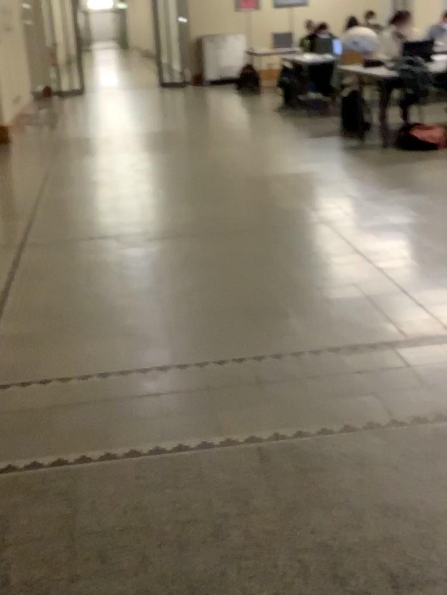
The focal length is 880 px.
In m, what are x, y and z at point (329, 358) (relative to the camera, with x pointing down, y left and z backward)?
(0.25, -0.44, -3.70)

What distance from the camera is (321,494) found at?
2.69 meters

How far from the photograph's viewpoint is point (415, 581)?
7.42 feet

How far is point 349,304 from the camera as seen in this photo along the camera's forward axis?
171 inches

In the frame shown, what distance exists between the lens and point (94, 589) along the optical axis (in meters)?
2.31

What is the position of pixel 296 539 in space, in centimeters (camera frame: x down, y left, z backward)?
(66, -20, -247)

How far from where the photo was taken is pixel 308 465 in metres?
2.87

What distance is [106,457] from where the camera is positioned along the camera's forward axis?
9.82 ft

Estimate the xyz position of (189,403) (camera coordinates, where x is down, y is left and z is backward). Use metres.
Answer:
(0.40, 0.13, -3.36)

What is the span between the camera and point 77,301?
4.59 metres

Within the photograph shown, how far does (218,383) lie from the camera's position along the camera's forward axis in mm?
3525

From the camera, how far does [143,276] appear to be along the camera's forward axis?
16.2ft
